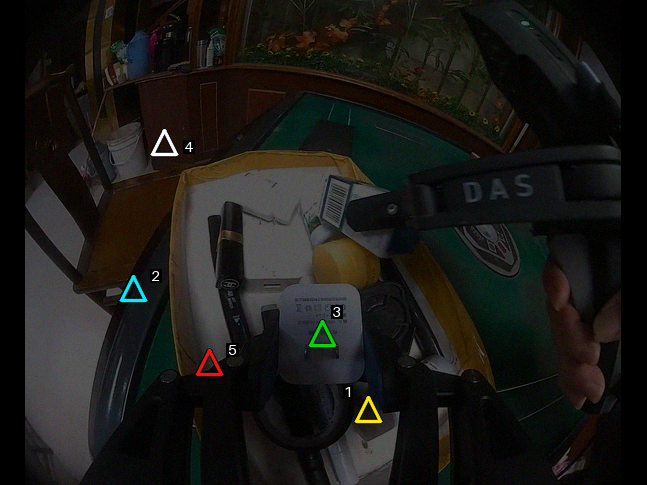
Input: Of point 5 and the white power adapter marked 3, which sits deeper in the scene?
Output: Point 5.
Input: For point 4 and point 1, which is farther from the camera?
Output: Point 4.
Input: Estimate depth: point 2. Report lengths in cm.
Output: 14.8 centimetres.
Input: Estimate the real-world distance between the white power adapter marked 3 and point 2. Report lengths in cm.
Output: 16.8 centimetres.
